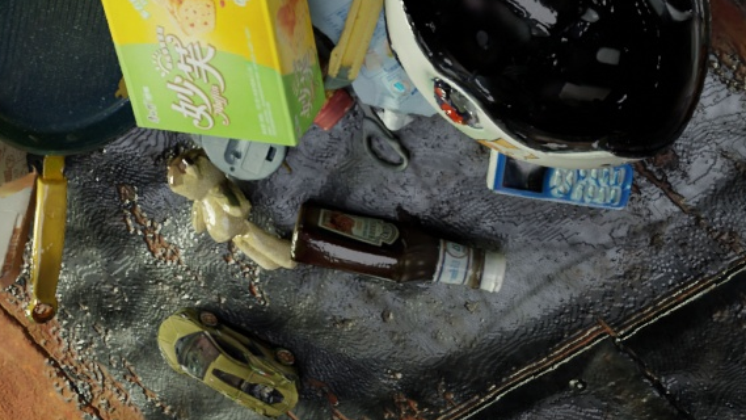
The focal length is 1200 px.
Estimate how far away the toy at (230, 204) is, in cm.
114.4
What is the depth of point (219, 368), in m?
1.197
